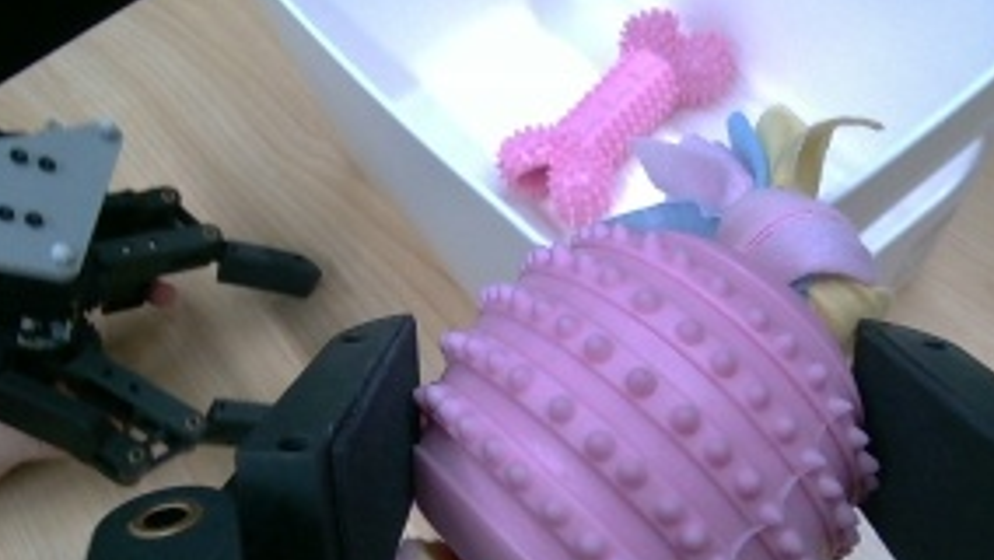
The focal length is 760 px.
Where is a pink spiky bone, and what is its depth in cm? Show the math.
Location: (561, 159)
Endpoints: (534, 198), (700, 33)
Size in pixels = sqrt((700 - 534)^2 + (198 - 33)^2) = 234 px
True size ≈ 10.6 cm
Distance from the camera = focal length * true size / size in pixels = 760 * 10.6 / 234 = 34.4 cm
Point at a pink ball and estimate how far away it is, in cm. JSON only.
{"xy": [649, 467], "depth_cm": 7.5}
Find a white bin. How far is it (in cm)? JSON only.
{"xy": [446, 22], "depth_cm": 37.8}
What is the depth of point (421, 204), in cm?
25.3
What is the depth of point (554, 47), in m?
0.391
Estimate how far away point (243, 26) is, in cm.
43.8
